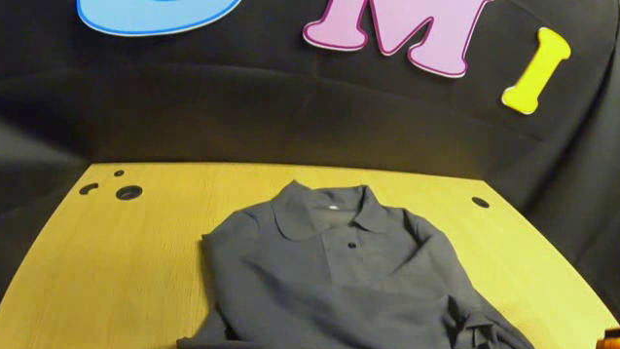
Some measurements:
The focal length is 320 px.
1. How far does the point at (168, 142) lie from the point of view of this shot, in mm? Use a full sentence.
The camera sees the point at (168, 142) at a depth of 584 mm.
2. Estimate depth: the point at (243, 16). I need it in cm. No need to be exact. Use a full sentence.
The point at (243, 16) lies at roughly 42 cm from the camera.
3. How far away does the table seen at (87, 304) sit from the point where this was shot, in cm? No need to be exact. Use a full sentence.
The distance between the lens and the table seen at (87, 304) is 28 cm.
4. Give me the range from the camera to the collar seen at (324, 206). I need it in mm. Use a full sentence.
Relative to the camera, the collar seen at (324, 206) sits at a depth of 596 mm.
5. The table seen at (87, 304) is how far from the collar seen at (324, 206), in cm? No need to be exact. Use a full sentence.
The collar seen at (324, 206) and the table seen at (87, 304) are 45 cm apart.
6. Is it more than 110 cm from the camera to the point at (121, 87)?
No.
